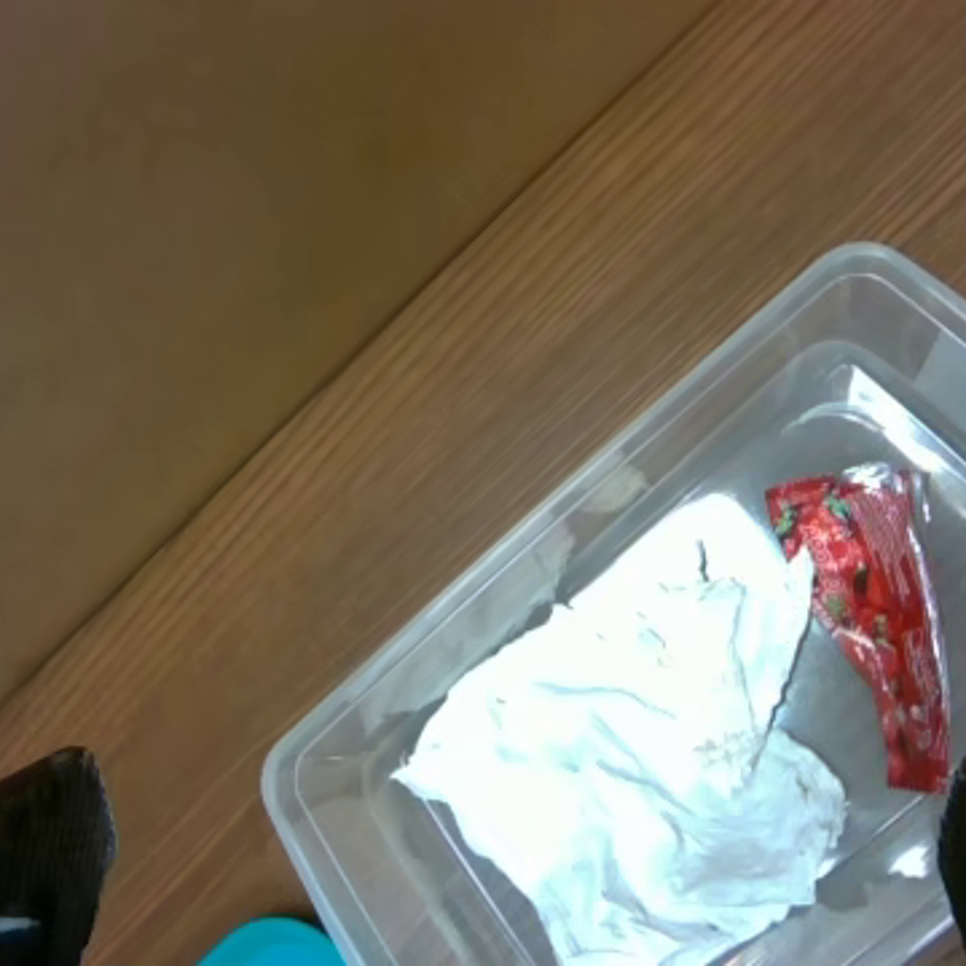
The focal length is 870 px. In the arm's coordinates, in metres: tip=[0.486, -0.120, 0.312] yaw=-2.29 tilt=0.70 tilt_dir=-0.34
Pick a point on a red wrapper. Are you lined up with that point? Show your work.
Red wrapper: at (846, 513)
Where the gripper would land if lowered straight down: (728, 705)
Error right in the picture ≈ 0.052 m
Error up in the picture ≈ 0.080 m
Picture right, in the arm's axes = (cos(yaw), sin(yaw)) = (cos(-2.29), sin(-2.29)) = (-0.659, -0.752)
Picture up, in the arm's axes = (-sin(yaw), cos(yaw)) = (0.752, -0.659)
Move = error right × picture right + error up × picture up = 0.052 × (-0.659, -0.752) + 0.080 × (0.752, -0.659) = (0.026, -0.092) m
Target = tip + move = (0.486, -0.120) + (0.026, -0.092) = (0.512, -0.212) m
Length of the move = √(0.026² + (-0.092)²) = 0.096 m
Lined up (within 0.02 m)? 0.096 ≥ 0.02, so no
